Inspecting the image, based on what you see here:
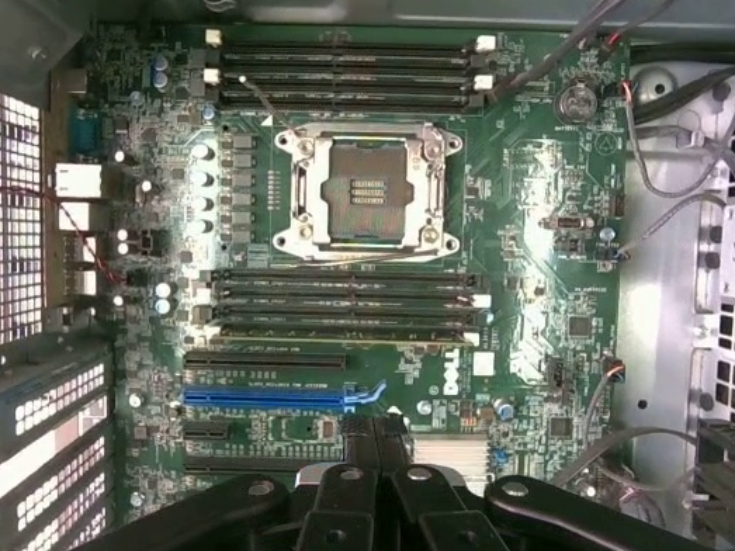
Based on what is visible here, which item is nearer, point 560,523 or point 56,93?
point 560,523

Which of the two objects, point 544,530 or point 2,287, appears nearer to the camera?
point 544,530

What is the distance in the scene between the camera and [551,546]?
0.097 m

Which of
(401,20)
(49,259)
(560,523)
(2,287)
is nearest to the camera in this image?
(560,523)

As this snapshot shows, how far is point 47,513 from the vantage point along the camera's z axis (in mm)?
241

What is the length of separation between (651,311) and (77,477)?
0.331 m

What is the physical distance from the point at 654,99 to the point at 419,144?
0.145 metres

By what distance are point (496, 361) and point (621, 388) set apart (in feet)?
0.273

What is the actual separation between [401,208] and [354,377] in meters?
0.098

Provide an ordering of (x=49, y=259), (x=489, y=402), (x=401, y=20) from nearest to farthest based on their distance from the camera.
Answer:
(x=49, y=259), (x=401, y=20), (x=489, y=402)

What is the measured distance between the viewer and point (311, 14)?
297 mm

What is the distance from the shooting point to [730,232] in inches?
9.69

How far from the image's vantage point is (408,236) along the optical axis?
307 millimetres

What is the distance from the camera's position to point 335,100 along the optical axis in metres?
0.301

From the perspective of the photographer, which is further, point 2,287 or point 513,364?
point 513,364

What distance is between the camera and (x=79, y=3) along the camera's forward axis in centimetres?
24.4

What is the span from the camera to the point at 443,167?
0.305m

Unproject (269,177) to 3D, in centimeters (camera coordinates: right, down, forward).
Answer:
(-5.5, -5.4, 30.5)

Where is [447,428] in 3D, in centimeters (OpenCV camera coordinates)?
(4.5, 8.7, 31.9)

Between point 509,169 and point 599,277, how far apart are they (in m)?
0.080

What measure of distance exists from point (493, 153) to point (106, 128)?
0.713 ft

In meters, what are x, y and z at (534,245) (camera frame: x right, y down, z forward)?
(0.093, -0.017, 0.315)

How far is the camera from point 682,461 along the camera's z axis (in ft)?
1.125
